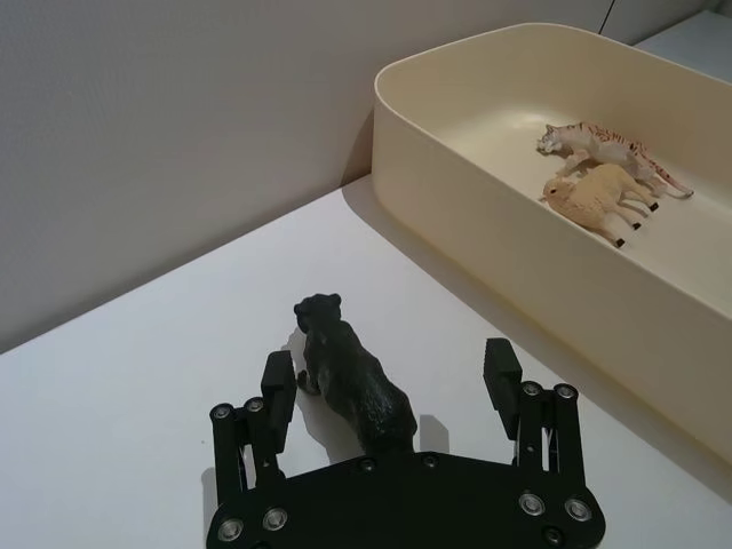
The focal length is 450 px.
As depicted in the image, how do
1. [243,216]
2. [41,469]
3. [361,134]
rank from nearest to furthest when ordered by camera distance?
[41,469]
[243,216]
[361,134]

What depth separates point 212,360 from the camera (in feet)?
0.697

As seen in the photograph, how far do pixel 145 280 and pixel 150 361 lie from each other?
0.047m

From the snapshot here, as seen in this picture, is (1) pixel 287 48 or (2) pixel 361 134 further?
(2) pixel 361 134

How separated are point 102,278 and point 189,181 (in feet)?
0.200

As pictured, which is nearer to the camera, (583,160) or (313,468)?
(313,468)

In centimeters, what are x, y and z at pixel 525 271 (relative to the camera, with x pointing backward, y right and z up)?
(-23.3, 8.2, -0.2)

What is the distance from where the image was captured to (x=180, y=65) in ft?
0.592

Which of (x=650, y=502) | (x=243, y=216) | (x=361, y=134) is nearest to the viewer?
(x=650, y=502)

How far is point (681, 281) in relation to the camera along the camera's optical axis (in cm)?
29.0

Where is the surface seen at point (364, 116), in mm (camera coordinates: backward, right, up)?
(-293, -2, 99)

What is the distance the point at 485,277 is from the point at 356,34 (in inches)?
6.01

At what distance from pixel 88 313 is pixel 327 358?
12.4 centimetres

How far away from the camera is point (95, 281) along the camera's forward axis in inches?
8.17

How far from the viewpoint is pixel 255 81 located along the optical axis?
0.212m

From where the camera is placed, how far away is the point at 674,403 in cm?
20.8

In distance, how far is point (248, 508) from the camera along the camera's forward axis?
0.354 ft

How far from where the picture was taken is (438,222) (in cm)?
26.3

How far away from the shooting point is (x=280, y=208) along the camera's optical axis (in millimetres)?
286

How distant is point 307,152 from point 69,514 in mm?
205

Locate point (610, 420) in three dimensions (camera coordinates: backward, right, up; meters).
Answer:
(-0.226, 0.122, -0.077)

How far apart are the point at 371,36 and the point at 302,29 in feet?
0.174
